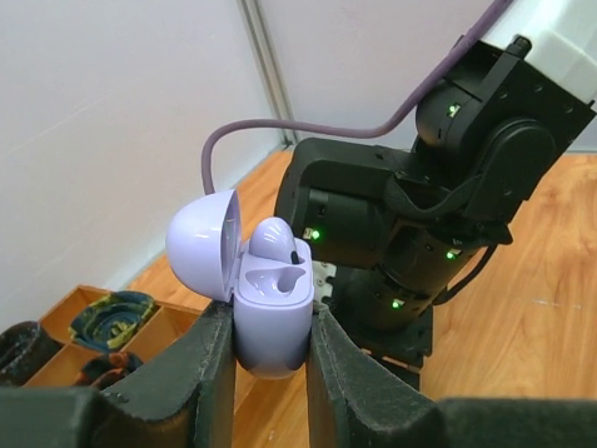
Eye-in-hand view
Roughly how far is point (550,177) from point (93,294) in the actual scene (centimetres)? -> 61.8cm
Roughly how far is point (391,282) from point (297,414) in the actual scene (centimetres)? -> 19.4cm
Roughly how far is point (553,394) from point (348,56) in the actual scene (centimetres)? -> 65.5cm
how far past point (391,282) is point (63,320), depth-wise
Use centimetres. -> 29.5cm
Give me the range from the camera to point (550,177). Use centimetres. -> 64.9cm
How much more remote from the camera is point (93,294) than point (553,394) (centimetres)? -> 23.6cm
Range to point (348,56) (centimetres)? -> 87.5cm
